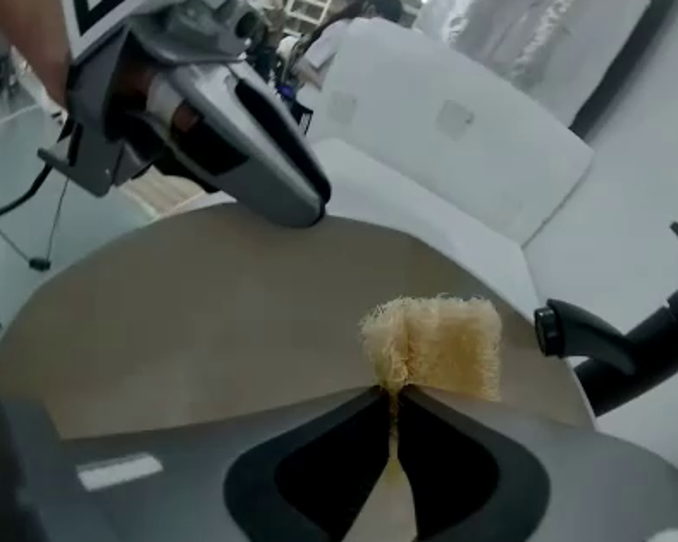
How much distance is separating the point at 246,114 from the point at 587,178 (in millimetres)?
513

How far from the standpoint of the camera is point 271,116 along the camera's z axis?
0.496ft

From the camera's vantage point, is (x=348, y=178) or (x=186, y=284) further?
(x=348, y=178)

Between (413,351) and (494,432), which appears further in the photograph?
(413,351)

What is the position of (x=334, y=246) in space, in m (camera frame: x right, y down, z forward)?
(-0.003, -0.016, 0.169)

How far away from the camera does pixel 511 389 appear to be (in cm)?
12.7

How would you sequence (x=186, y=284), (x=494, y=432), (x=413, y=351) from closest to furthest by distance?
(x=494, y=432) → (x=413, y=351) → (x=186, y=284)

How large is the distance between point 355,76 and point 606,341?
52.7 cm

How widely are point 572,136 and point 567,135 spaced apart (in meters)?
0.01

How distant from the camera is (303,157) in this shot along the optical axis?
0.16 m

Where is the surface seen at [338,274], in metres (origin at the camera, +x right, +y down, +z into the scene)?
(-0.001, 0.002, 0.170)

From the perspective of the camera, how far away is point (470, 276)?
0.14 meters

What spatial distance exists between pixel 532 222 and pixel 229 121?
51.2 cm

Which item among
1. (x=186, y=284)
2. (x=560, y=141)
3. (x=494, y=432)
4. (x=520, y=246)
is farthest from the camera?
(x=520, y=246)

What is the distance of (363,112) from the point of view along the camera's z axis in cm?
44.0

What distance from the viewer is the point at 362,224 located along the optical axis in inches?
6.56

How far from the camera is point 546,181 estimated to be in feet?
1.16

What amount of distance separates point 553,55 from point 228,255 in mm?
588

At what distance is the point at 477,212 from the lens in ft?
1.45

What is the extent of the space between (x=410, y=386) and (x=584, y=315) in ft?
0.29

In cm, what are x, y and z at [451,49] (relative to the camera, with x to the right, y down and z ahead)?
(17.3, -38.1, 32.6)

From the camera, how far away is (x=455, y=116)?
37.6 cm

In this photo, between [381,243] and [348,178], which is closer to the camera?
[381,243]
